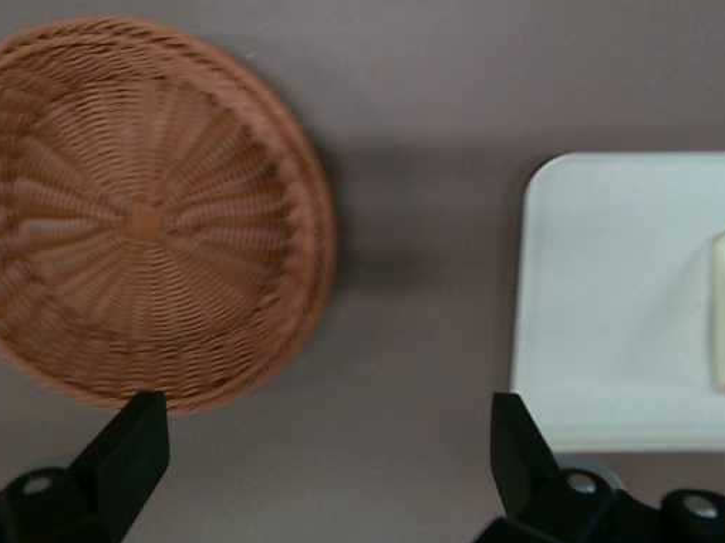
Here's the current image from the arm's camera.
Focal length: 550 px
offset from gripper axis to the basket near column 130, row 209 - Left by 176mm, then up by 19mm.
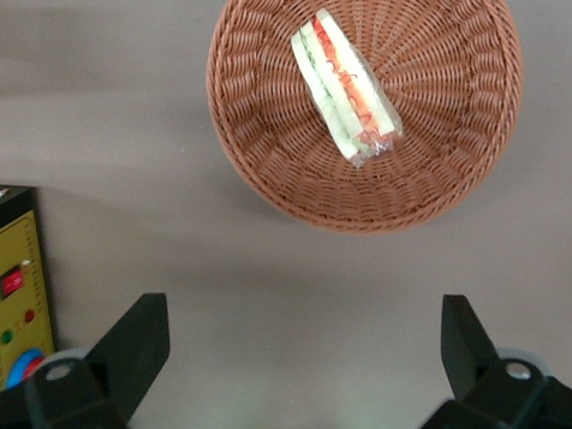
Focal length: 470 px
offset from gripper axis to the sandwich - Right by 13mm, then up by 68mm.
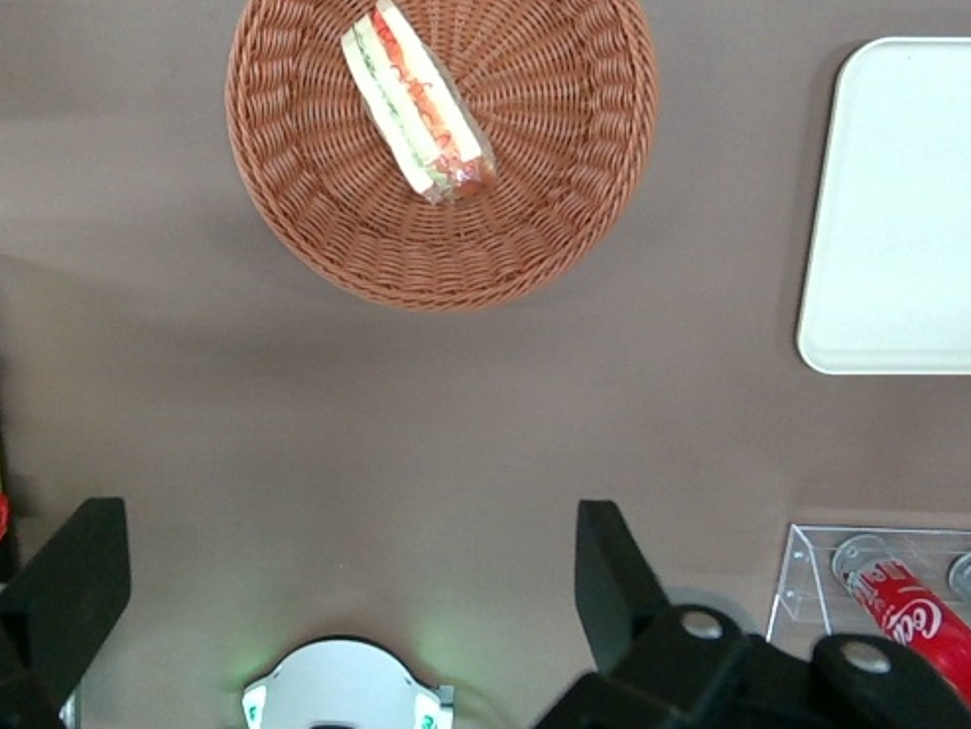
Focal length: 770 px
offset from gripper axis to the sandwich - Right by 14mm, then up by 104mm.
